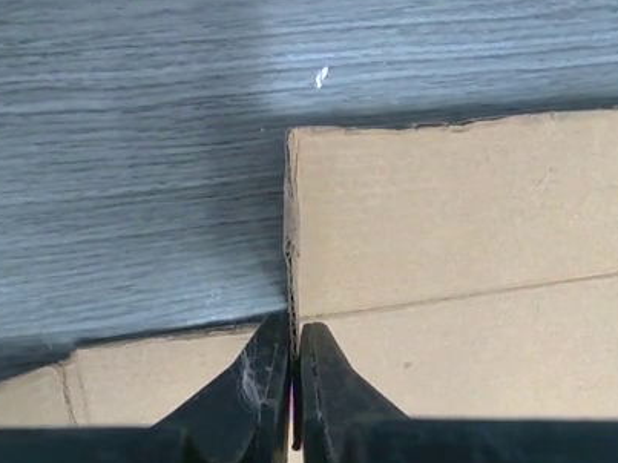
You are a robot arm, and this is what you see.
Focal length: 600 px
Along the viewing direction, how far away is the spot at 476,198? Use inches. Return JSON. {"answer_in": 7.3}
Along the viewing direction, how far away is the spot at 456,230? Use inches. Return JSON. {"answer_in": 7.4}
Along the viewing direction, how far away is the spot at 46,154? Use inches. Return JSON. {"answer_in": 5.9}
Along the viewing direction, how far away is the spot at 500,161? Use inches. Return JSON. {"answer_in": 7.2}
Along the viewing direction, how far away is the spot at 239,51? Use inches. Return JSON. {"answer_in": 6.1}
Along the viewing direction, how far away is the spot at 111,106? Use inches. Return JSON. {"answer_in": 5.9}
